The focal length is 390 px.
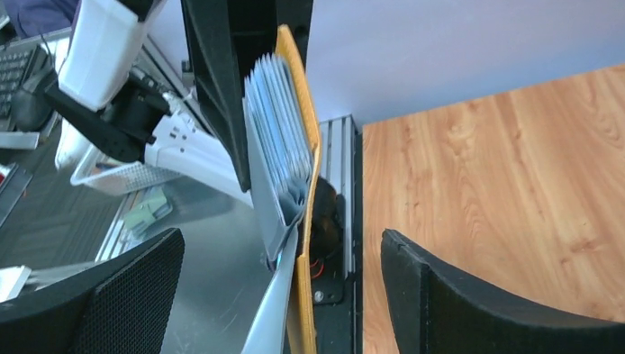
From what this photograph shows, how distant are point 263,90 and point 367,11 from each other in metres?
0.56

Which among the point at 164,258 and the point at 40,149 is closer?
the point at 164,258

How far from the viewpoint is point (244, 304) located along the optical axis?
0.61 meters

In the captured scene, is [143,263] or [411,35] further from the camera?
[411,35]

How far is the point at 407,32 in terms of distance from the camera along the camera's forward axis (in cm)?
67.4

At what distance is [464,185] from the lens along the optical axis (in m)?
0.61

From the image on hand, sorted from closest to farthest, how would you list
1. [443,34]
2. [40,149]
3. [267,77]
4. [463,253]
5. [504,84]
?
[267,77], [463,253], [443,34], [504,84], [40,149]

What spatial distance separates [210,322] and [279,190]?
538mm

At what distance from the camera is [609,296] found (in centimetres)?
44.3

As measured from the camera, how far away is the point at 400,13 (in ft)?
2.13

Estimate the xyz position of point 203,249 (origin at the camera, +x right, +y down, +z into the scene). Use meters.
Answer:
(-0.208, 0.138, 0.731)

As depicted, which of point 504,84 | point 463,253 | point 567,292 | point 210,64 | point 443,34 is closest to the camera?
point 210,64

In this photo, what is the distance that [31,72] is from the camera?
0.57m

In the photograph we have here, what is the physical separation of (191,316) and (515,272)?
49.6cm

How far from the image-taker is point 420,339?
103 mm

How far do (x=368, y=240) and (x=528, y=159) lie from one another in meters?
0.27

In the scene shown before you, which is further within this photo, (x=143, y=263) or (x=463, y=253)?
(x=463, y=253)

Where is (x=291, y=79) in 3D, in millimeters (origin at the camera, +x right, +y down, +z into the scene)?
(-9, -41, 164)

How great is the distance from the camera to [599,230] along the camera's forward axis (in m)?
0.49

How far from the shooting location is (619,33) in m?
0.65

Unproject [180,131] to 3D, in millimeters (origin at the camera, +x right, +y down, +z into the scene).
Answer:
(-171, -59, 495)

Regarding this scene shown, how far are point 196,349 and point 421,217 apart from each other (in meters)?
0.41

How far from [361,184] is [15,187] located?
3448mm
